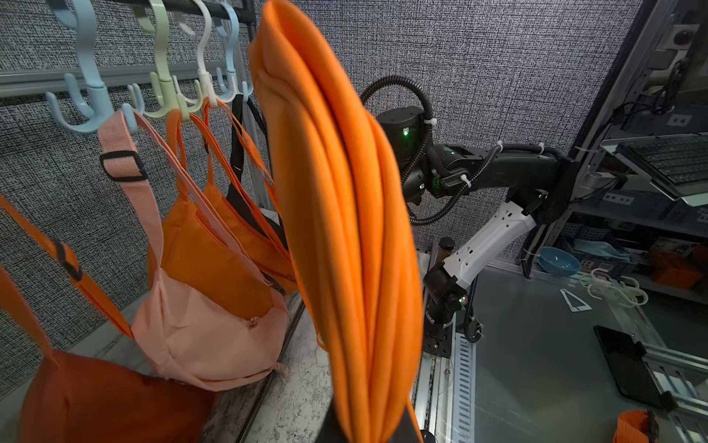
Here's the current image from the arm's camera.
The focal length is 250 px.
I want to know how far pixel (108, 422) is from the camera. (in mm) 261 mm
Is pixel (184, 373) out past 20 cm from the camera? yes
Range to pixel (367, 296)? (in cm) 6.3 cm
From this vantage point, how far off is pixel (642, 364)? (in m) 0.564 m
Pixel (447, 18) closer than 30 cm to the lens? no
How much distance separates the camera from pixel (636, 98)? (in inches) 20.4 in
